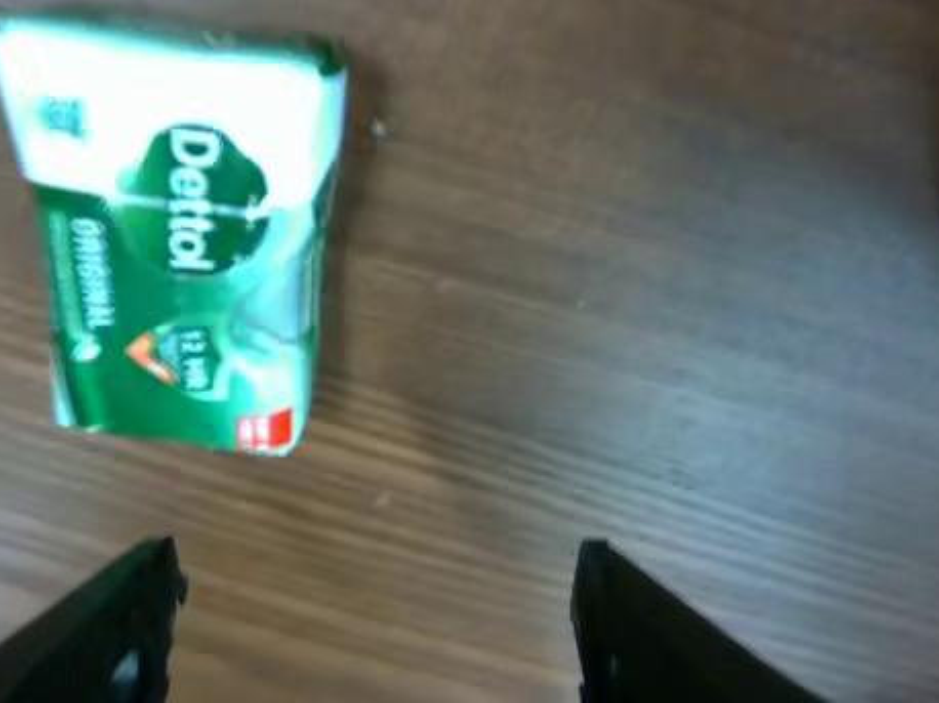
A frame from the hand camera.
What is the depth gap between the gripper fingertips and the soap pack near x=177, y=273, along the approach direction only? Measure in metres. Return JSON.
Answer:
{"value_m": 0.042}
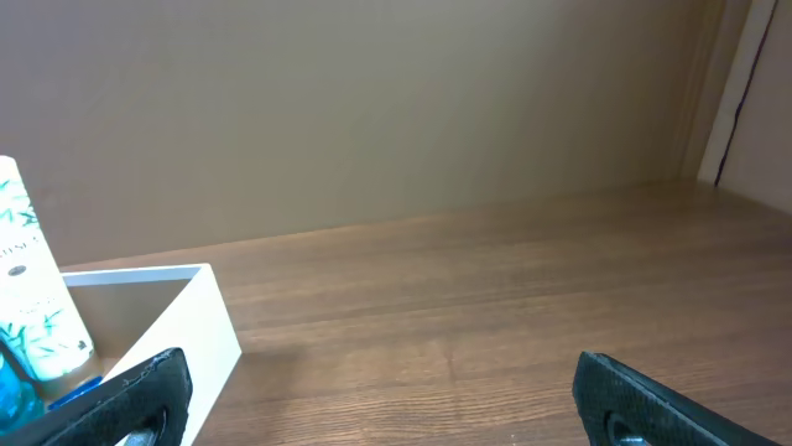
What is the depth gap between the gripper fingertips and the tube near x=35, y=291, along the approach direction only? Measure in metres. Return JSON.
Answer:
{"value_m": 0.199}
